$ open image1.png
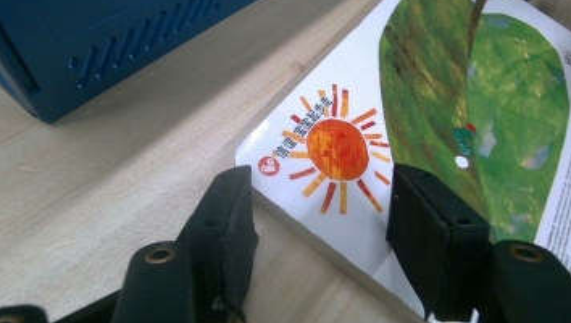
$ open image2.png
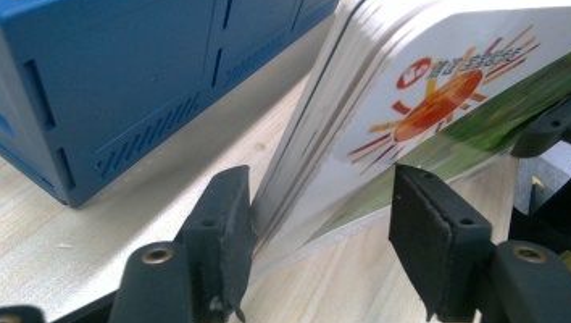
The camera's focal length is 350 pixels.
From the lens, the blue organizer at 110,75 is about 0.111 meters away.
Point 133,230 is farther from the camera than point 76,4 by 0.059 meters.
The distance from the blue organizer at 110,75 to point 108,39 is 0.013 meters.
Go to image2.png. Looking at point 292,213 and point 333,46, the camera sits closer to point 333,46.
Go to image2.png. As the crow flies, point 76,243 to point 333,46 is 0.124 meters.
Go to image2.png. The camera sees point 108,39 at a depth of 0.101 meters.
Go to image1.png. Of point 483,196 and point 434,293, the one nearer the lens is point 434,293.
